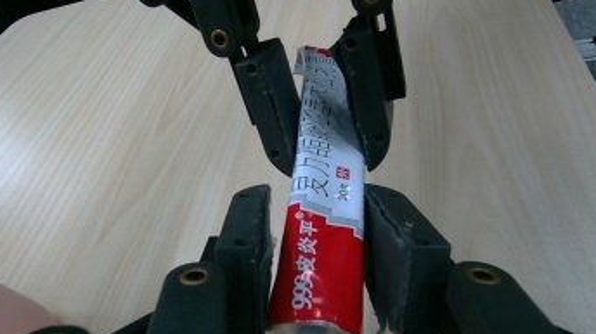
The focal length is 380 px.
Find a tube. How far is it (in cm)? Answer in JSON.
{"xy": [314, 310], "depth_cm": 7.3}
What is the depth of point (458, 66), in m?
0.215
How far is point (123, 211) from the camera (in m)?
0.211
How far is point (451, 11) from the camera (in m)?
0.251
